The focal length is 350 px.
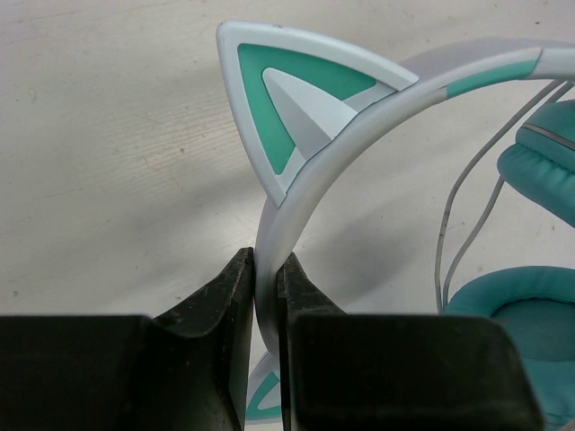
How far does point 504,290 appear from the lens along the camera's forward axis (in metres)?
0.180

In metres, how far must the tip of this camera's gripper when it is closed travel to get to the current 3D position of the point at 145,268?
0.118

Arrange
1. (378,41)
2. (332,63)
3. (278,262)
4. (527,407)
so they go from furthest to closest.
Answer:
(378,41) > (278,262) > (332,63) > (527,407)

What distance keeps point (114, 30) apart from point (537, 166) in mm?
235

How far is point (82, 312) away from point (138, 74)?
0.155 m

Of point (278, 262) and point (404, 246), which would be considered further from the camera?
point (404, 246)

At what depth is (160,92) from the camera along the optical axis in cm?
22.7

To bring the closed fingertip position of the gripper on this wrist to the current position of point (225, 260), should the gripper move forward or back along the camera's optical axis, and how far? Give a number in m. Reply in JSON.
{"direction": "forward", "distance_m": 0.099}

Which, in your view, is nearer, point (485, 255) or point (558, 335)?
point (558, 335)

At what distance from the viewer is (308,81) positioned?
9.6 centimetres

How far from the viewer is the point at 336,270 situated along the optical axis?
27.6 centimetres

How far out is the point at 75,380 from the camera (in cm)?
3.1

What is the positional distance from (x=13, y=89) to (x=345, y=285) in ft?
0.835

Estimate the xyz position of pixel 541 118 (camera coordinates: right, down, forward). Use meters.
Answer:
(0.091, -0.035, 0.121)

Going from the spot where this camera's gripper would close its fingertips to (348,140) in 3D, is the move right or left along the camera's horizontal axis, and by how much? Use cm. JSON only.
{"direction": "right", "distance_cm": 2.4}

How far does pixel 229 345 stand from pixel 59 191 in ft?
0.613

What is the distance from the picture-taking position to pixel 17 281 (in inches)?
8.23

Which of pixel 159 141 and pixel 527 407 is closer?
pixel 527 407

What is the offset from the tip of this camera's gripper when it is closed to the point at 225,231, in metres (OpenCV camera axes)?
(-0.033, -0.008, 0.097)

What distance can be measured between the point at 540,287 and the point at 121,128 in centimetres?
25.2

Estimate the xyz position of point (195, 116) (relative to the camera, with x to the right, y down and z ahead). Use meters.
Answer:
(-0.057, -0.069, 0.235)

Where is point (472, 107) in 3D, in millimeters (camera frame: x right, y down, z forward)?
(168, -98, 307)

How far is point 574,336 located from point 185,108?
0.245 m

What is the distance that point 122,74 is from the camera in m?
0.219

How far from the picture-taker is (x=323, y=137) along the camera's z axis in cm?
10.1

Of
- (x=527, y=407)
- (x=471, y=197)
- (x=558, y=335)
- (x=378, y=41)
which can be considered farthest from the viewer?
(x=471, y=197)

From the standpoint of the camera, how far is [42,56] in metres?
0.205
